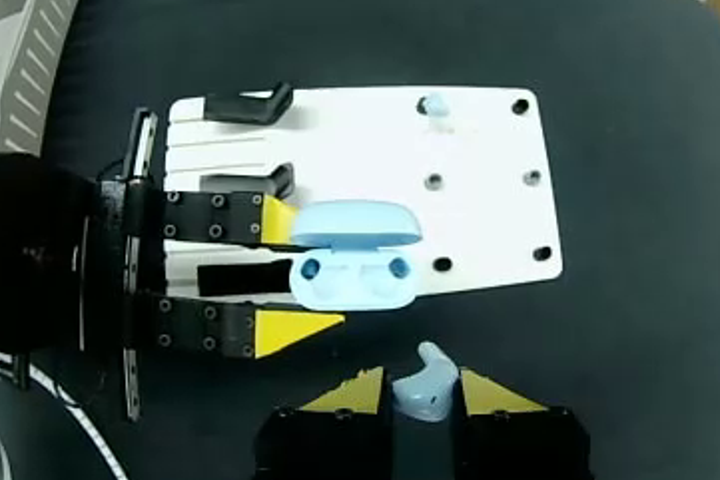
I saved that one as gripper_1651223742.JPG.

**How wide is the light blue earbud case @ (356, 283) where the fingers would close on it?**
4.0 cm

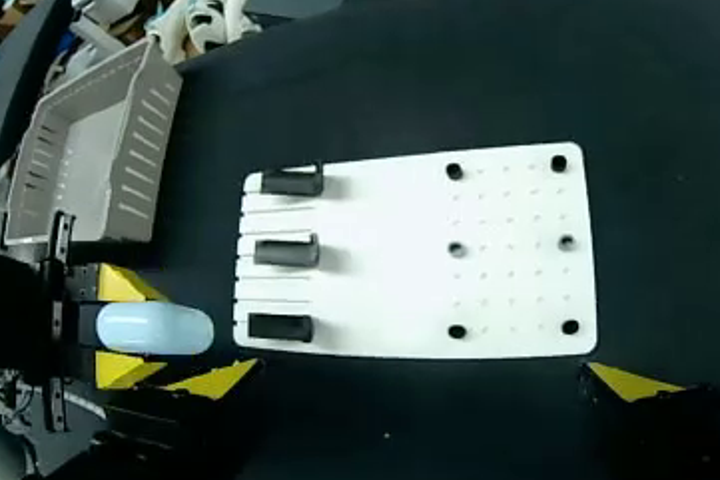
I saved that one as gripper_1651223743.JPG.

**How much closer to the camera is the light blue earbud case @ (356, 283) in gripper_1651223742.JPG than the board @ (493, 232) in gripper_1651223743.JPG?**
15.4 cm

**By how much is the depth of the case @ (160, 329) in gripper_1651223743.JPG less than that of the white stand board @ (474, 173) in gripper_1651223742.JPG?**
17.4 cm

